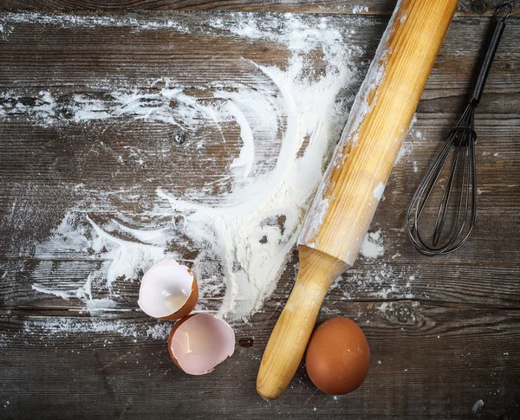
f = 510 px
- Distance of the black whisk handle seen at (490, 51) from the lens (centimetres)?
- 37.4 cm
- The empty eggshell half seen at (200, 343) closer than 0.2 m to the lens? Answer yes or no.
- no
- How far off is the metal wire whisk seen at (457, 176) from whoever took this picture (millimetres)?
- 389 mm
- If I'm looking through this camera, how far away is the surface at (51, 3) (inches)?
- 15.5 in
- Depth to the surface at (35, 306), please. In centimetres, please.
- 38.8 cm
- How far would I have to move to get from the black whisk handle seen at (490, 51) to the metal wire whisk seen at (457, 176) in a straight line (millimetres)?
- 94 mm
